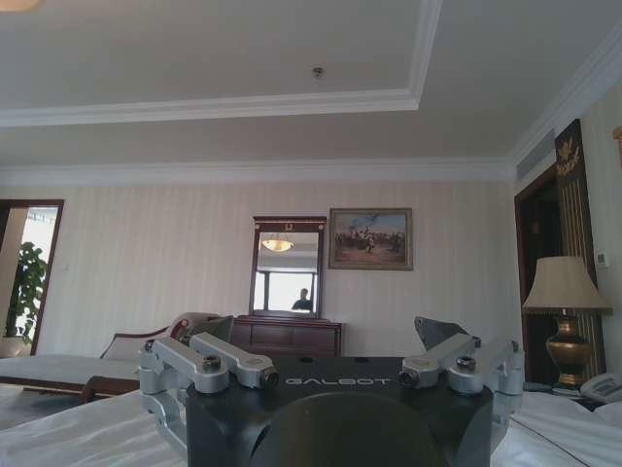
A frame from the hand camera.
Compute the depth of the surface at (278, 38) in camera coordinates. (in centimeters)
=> 236.9
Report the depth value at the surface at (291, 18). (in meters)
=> 2.205
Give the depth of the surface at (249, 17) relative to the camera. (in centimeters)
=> 219.8
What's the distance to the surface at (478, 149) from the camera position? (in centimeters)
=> 350.5
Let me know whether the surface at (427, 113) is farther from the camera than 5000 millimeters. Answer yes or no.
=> no
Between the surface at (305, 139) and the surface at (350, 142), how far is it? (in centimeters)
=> 40.8
